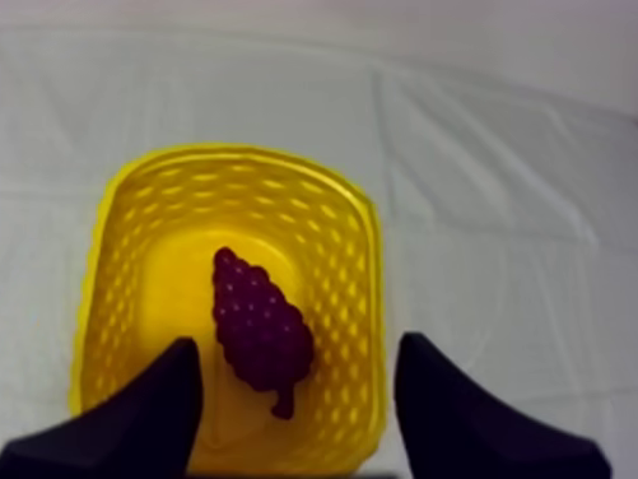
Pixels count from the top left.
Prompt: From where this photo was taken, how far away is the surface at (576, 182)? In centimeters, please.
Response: 54 centimeters

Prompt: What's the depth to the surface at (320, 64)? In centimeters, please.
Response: 52 centimeters

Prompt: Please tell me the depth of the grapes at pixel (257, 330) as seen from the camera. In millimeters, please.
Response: 343 millimeters

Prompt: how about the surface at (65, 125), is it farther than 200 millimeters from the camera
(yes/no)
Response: yes

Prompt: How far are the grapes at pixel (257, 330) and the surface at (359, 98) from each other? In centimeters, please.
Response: 28 centimeters

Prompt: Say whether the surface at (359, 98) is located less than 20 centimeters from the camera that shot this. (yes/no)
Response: no

